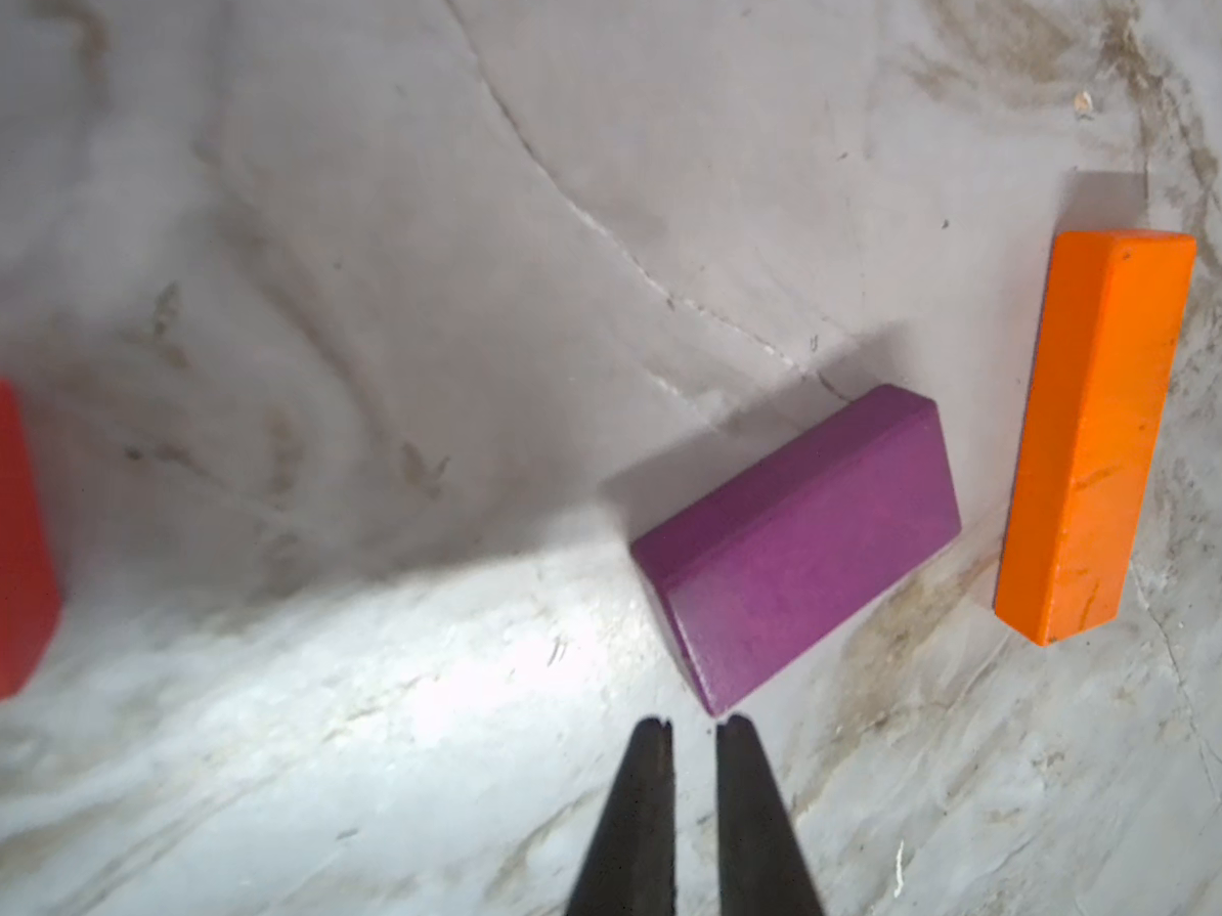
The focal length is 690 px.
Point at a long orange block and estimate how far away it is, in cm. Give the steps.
Position in the image: (1117, 282)
Edge pixels: (1053, 641), (1127, 230)
Size in the image = sqrt((1127 - 1053)^2 + (641 - 230)^2) = 418 px
True size ≈ 8.8 cm
Distance = focal length * true size / size in the image = 690 * 8.8 / 418 = 14.5 cm
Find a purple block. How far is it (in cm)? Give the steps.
Position in the image: (789, 548)
Edge pixels: (674, 629), (946, 455)
Size in the image = sqrt((946 - 674)^2 + (629 - 455)^2) = 323 px
True size ≈ 5.8 cm
Distance = focal length * true size / size in the image = 690 * 5.8 / 323 = 12.4 cm
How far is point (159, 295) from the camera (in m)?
0.079
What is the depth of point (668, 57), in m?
0.099
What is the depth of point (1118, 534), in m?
0.161
